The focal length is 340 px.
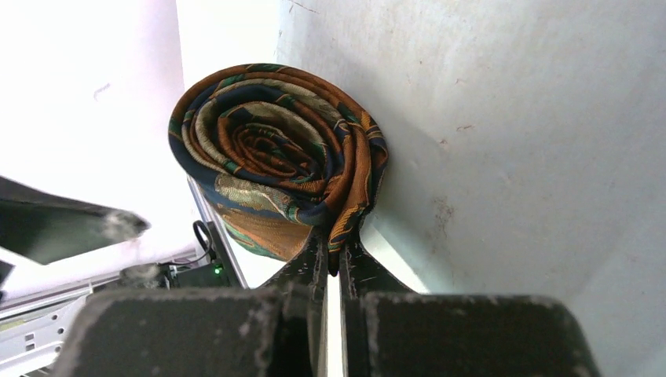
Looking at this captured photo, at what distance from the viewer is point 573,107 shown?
0.075 metres

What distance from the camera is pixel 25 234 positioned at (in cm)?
16.4

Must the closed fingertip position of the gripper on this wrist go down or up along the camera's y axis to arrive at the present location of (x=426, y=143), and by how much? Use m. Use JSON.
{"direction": "up", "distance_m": 0.033}

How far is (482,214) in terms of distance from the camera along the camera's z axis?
4.01 inches

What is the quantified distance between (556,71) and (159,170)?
71.4 cm

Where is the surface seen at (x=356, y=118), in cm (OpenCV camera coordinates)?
(0.9, -2.8, 13.7)

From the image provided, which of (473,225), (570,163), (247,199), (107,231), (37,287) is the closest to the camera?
(570,163)

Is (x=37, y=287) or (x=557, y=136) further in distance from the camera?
(x=37, y=287)

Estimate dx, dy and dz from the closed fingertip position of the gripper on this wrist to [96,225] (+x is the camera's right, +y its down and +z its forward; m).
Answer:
(-0.117, 0.000, 0.016)

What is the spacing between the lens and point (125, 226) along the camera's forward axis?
0.169 metres

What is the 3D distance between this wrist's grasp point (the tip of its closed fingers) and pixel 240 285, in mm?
334

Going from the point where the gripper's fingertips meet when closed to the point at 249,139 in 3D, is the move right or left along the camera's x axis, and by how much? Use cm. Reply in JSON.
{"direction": "left", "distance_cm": 3.6}

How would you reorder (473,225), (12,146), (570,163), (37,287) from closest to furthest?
(570,163)
(473,225)
(12,146)
(37,287)

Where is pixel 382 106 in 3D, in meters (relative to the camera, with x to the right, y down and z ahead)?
(0.018, -0.032, 0.132)

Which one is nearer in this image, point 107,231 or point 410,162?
point 410,162

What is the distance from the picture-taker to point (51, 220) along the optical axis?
0.526ft

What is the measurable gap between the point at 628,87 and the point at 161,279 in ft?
1.532

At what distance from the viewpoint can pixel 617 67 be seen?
0.067 metres

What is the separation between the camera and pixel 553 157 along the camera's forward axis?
81mm

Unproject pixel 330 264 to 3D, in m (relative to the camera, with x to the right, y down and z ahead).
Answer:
(-0.002, 0.021, 0.096)

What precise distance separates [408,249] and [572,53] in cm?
8.5

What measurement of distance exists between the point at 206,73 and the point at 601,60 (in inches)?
15.06

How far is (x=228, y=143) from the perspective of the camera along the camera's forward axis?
13.7 cm

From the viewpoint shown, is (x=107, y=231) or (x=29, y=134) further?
(x=29, y=134)

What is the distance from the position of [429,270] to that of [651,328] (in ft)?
0.210

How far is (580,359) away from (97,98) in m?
0.675

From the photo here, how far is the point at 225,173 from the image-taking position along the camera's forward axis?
129 millimetres
